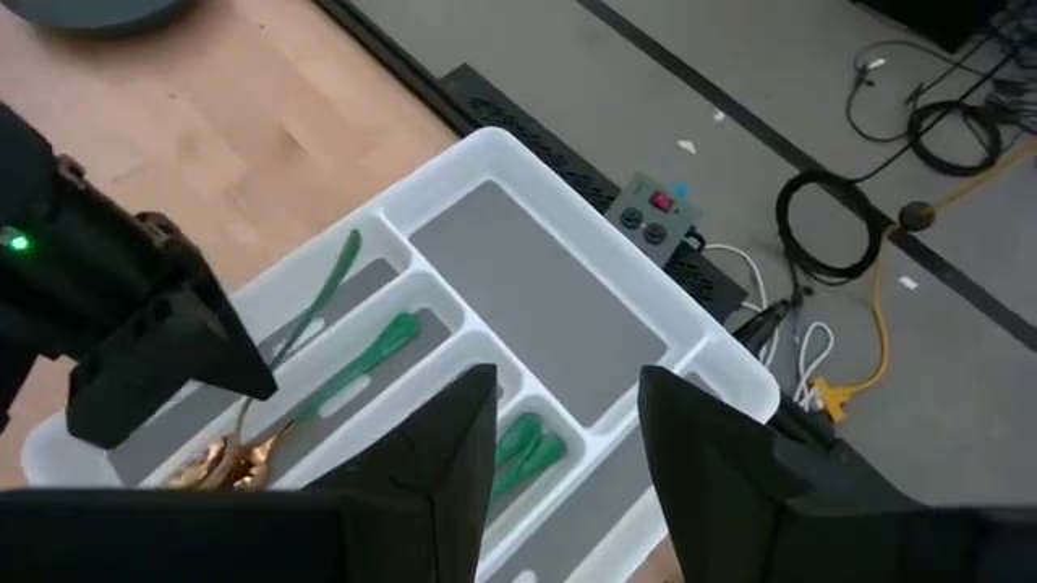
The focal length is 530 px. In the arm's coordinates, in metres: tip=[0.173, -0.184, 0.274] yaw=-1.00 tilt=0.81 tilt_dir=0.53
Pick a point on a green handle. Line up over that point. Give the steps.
Green handle: at (401, 331)
Spot straight below the gripper: (517, 496)
Error right in the picture: about -0.089 m
Error up in the picture: about 0.115 m
Picture right, in the arm's axes = (cos(yaw), sin(yaw)) = (cos(-1.00), sin(-1.00)) = (0.540, -0.841)
Picture up, in the arm's axes = (-sin(yaw), cos(yaw)) = (0.841, 0.540)
Move = error right * picture right + error up * picture up = -0.089 * (0.540, -0.841) + 0.115 * (0.841, 0.540) = (0.049, 0.137) m
Target = tip + move = (0.173, -0.184) + (0.049, 0.137) = (0.222, -0.047) m
Distance to move = sqrt(0.049^2 + 0.137^2) = 0.145 m
Already lined up (within 0.02 m)? 0.145 >= 0.02, so no
